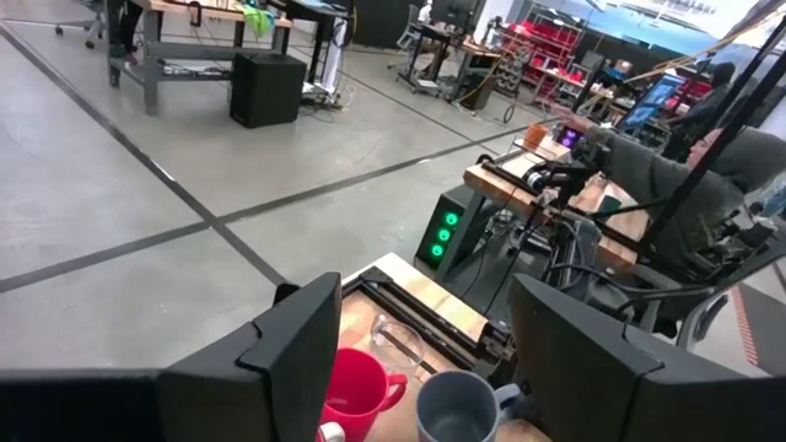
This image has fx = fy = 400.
Operator: Can you tell me the distance from the gripper's fingers to the red cup near 359,398? Report lengths in centimeters.
Robot: about 41.9cm
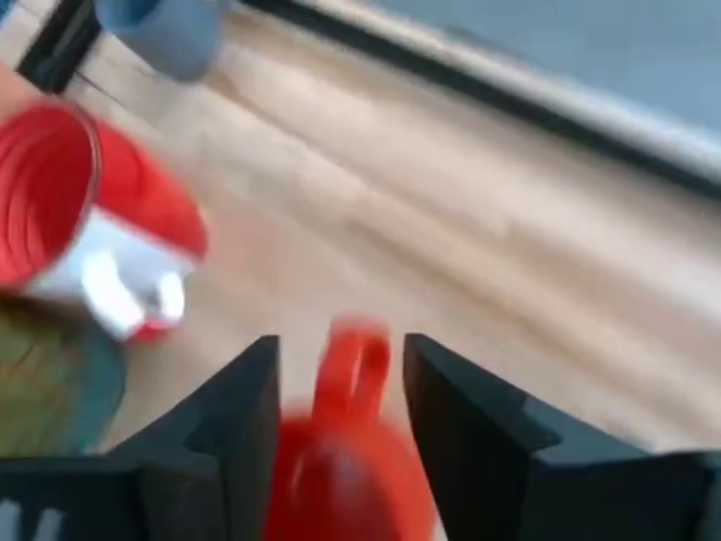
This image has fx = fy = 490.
Operator: Can you tell me the distance from the gripper's fingers to the red cup near 80,232? Report lengths in centimeters.
Robot: about 13.1cm
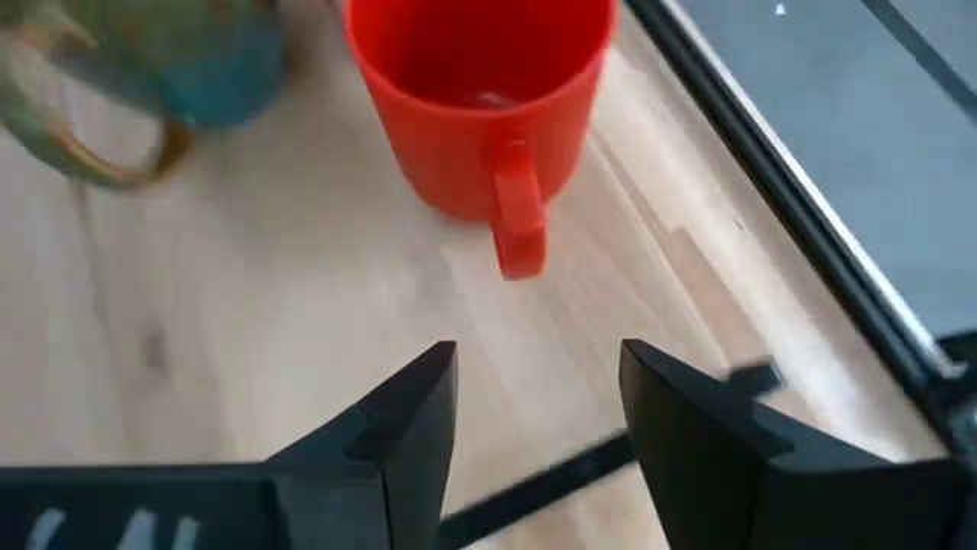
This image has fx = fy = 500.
Operator: Can you tell me the distance from the gripper's fingers to the red cup? Report lengths in centimeters.
Robot: about 14.7cm
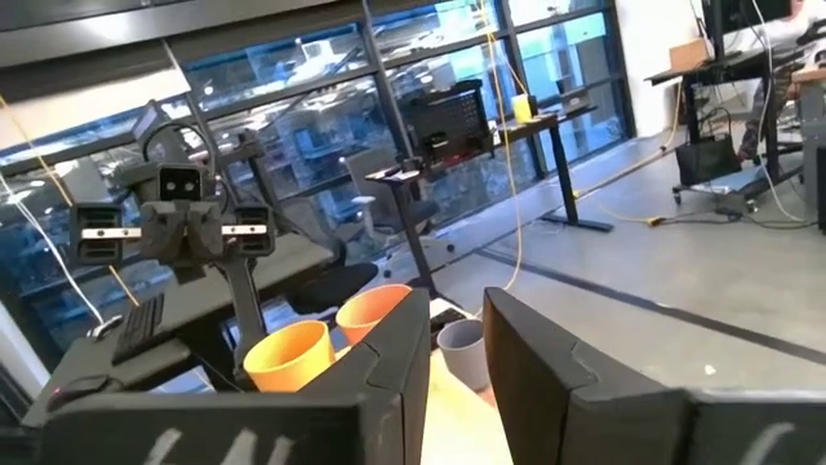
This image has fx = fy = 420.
Operator: Can you tell me the distance from the gripper's fingers to the orange-yellow cup near 368,308? Report lengths in centimeters.
Robot: about 37.0cm
